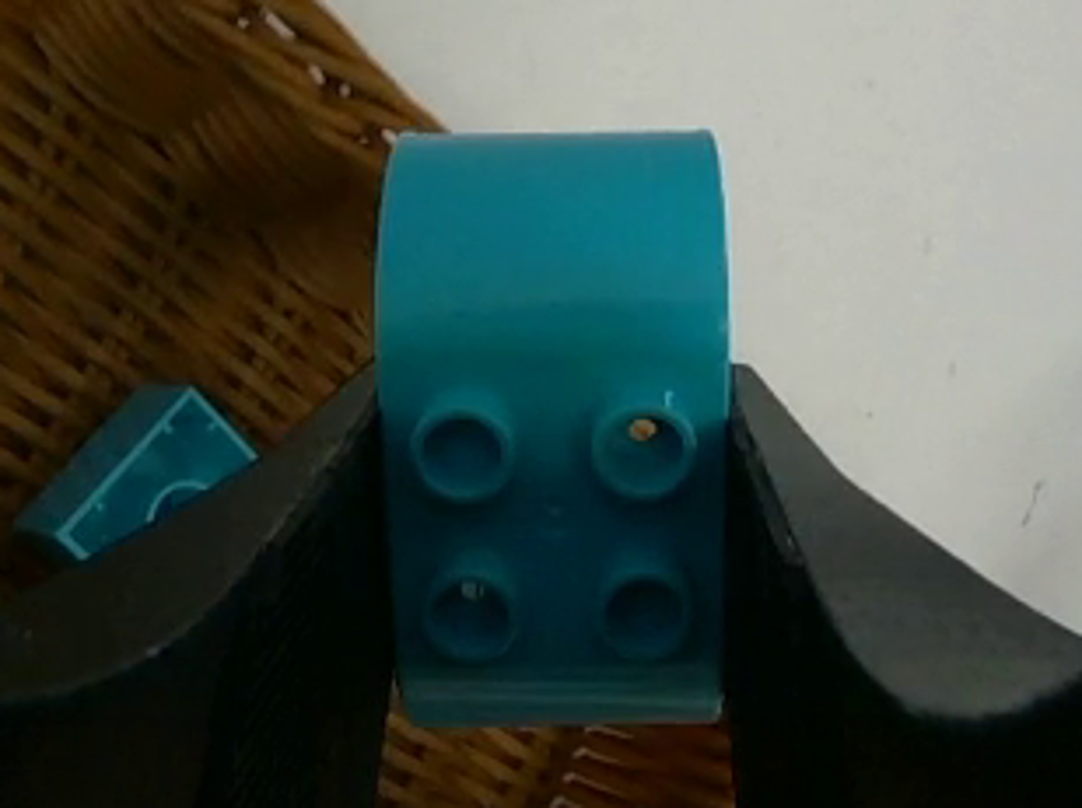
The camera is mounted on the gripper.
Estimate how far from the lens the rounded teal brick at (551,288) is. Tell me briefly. Depth: 11.9 centimetres.
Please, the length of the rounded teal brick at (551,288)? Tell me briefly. Looks like 5.4 centimetres.
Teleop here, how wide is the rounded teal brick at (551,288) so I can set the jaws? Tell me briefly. Looks like 3.0 centimetres.
